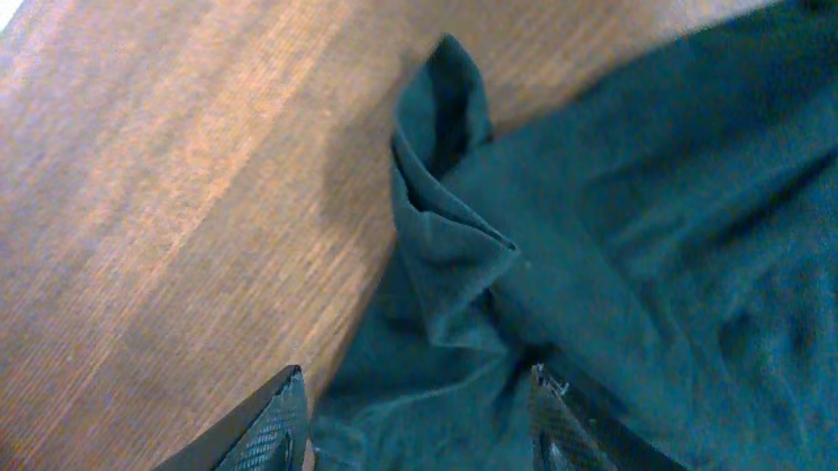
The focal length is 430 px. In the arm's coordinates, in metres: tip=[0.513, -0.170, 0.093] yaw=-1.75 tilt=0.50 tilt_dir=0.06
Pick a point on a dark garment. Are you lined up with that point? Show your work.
Dark garment: at (616, 255)
Going straight down, the gripper lands at: (441, 328)
Offset right in the picture: about 0.072 m
Offset up in the picture: about 0.029 m
Picture right, in the arm's axes = (cos(yaw), sin(yaw)) = (cos(-1.75), sin(-1.75)) = (-0.178, -0.984)
Picture up, in the arm's axes = (-sin(yaw), cos(yaw)) = (0.984, -0.178)
Move = offset right * picture right + offset up * picture up = 0.072 * (-0.178, -0.984) + 0.029 * (0.984, -0.178) = (0.016, -0.076) m
Target = tip + move = (0.513, -0.170) + (0.016, -0.076) = (0.529, -0.246) m
Distance to move = sqrt(0.016^2 + (-0.076)^2) = 0.078 m
Lined up (within 0.02 m)? 0.078 >= 0.02, so no
